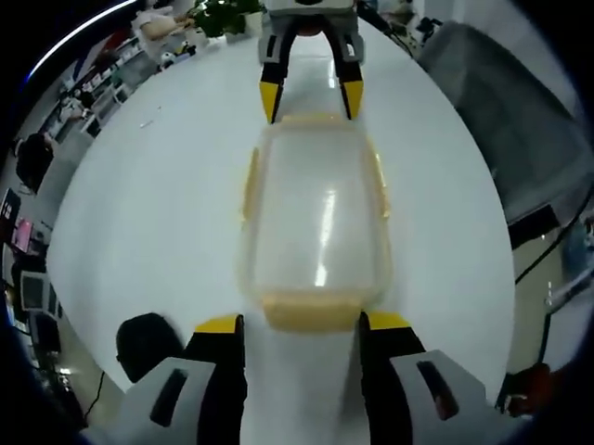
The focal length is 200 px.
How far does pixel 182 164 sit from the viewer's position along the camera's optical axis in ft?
0.672

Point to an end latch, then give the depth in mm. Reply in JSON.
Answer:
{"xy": [310, 311], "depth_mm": 125}

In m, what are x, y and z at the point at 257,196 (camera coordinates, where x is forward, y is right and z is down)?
(0.170, -0.039, -0.024)

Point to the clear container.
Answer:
(316,217)

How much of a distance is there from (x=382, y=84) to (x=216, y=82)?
0.322 m

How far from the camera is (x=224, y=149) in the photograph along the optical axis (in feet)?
0.665

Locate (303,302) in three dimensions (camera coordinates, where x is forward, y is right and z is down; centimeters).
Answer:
(12.8, 0.1, 5.4)

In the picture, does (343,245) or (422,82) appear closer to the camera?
(343,245)

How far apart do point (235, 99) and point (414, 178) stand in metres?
0.274

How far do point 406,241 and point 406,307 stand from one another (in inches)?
2.02

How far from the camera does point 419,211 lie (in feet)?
0.485

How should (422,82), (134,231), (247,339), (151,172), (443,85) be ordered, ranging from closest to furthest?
(247,339) → (134,231) → (151,172) → (422,82) → (443,85)

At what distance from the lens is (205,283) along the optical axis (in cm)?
14.4

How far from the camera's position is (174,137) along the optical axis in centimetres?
23.6

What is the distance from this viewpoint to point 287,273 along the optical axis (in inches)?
5.54

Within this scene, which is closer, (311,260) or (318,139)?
(311,260)

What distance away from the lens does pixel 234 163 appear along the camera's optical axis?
0.626 ft

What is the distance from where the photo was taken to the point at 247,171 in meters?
0.183

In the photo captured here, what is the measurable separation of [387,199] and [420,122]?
0.452 feet
